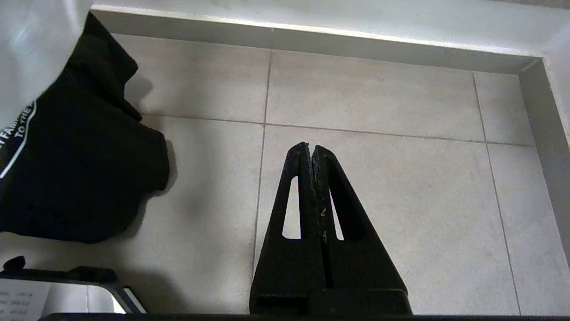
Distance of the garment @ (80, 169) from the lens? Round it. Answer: It's 38 centimeters away.
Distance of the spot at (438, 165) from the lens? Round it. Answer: It's 72 centimeters away.
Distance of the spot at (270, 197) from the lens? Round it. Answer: It's 66 centimeters away.
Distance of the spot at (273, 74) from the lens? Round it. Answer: It's 77 centimeters away.
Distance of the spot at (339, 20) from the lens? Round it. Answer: It's 71 centimeters away.
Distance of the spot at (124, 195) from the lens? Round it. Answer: It's 51 centimeters away.
